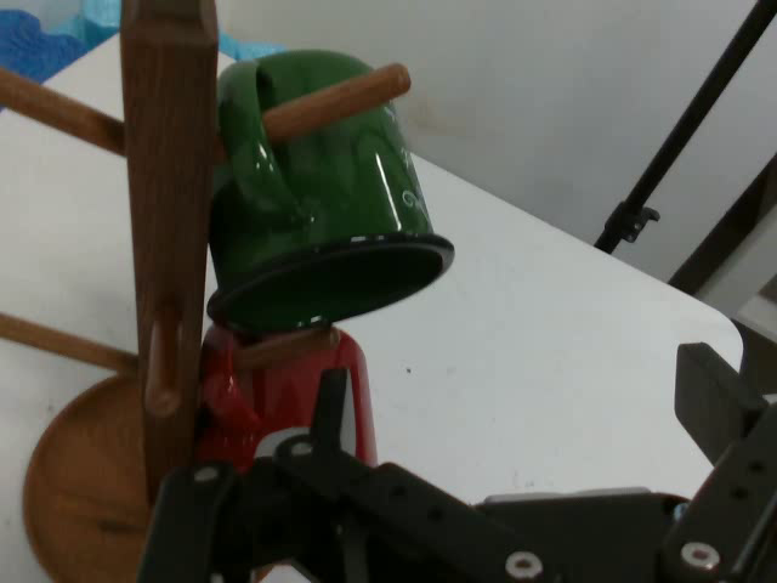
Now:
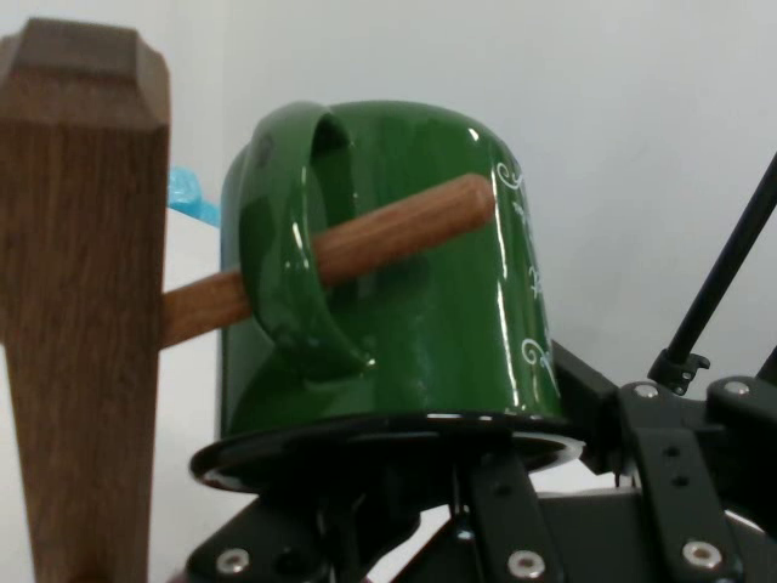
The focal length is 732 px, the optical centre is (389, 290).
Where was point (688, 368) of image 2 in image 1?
[640, 219]
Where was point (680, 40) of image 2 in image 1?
out of view
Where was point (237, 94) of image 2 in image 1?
out of view
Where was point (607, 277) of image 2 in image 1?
[589, 135]
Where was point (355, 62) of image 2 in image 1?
out of view
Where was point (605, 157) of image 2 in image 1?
[600, 18]
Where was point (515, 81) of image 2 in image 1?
out of view
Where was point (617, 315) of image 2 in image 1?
[593, 171]
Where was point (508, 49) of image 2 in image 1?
out of view
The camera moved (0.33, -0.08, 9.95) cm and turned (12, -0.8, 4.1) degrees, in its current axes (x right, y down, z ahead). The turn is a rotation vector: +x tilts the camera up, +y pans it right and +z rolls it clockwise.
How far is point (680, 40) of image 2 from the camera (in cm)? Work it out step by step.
Same point in image 1: out of view, so can't triangulate
Depth by eye ≈ 77.7 cm
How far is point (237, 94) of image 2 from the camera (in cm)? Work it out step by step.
Same point in image 1: out of view, so can't triangulate
Depth by eye ≈ 100.3 cm
